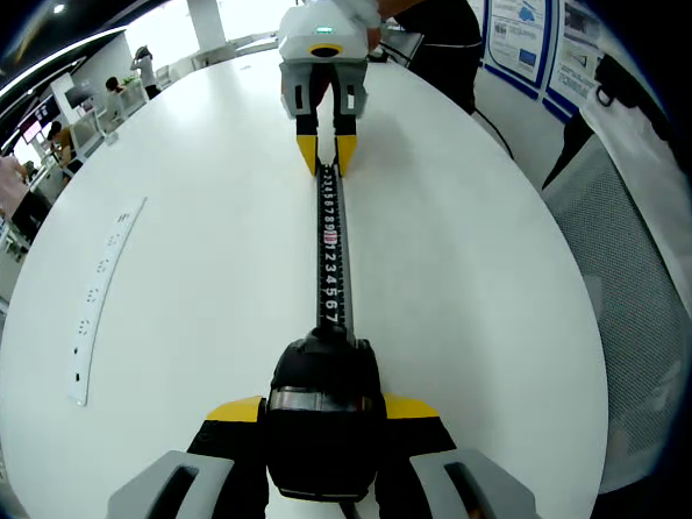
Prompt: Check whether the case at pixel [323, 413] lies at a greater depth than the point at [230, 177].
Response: No.

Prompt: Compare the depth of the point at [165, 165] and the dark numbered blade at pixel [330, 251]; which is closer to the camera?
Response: dark numbered blade at pixel [330, 251]

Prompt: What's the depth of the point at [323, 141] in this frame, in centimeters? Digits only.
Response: 32

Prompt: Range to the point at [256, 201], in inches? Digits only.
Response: 10

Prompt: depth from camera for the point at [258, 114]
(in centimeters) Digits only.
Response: 40

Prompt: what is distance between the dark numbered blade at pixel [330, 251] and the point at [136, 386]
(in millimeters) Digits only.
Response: 219

